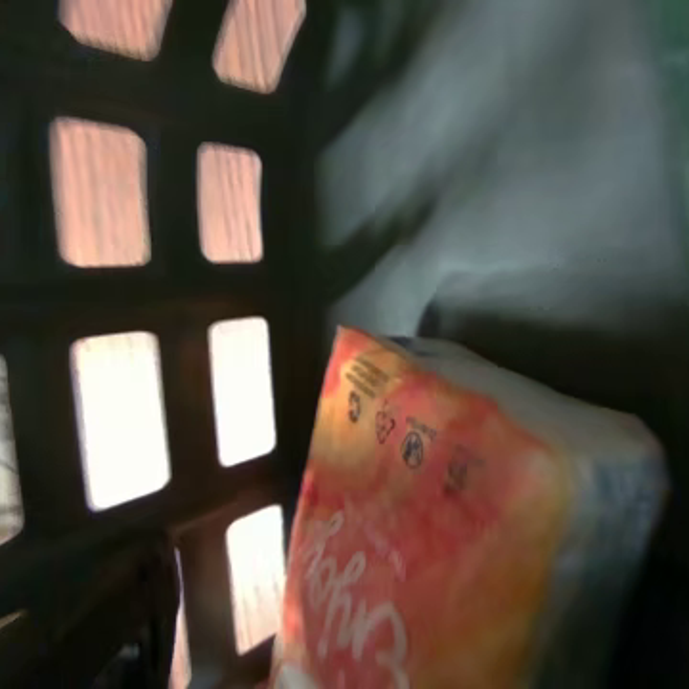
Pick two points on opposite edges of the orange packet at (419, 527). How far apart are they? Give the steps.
Real size: about 5.1 cm
Opposite edges: (297, 502), (638, 573)
Size in the image = sqrt((638 - 297)^2 + (573 - 502)^2) = 348 px
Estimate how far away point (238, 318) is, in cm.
10.7
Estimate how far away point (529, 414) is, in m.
0.08
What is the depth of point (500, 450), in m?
0.07
